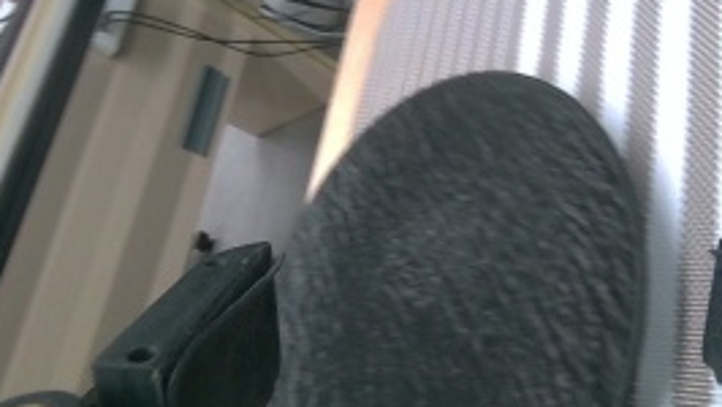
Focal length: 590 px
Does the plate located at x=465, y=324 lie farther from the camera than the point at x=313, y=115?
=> no
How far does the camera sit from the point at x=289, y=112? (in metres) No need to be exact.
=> I'd estimate 1.85 m.
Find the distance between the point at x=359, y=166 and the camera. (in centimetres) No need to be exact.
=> The camera is 30 cm from the point at x=359, y=166.
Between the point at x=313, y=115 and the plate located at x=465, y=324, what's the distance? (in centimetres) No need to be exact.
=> Roughly 163 cm in a straight line.
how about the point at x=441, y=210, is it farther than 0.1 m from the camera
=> yes
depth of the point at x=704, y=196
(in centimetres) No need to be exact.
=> Maybe 18 cm.
